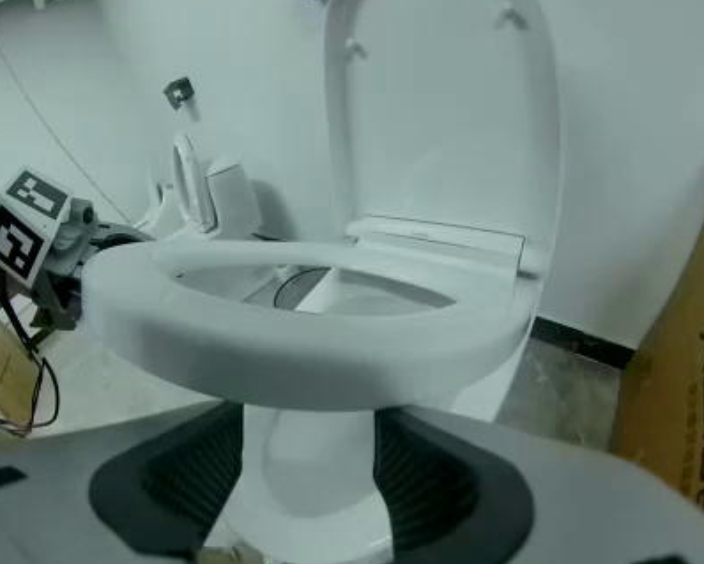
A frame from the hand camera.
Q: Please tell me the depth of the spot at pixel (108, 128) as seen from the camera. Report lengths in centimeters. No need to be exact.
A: 149 centimeters
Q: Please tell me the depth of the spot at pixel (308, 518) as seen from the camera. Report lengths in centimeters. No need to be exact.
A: 23 centimeters
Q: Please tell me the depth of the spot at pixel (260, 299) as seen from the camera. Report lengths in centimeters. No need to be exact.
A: 127 centimeters
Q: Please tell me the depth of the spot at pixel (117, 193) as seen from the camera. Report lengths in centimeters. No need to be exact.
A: 172 centimeters
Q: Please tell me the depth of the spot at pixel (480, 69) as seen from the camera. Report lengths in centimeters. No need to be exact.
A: 32 centimeters
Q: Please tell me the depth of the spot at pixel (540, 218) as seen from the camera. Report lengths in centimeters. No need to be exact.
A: 37 centimeters
